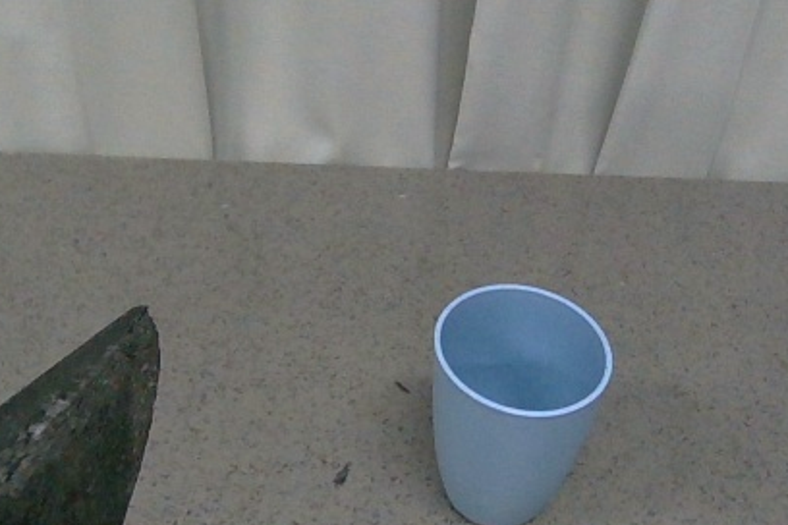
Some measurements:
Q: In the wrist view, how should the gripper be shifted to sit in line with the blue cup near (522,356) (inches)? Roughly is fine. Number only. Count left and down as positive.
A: [-2, 8]
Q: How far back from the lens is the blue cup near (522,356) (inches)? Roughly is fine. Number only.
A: 16
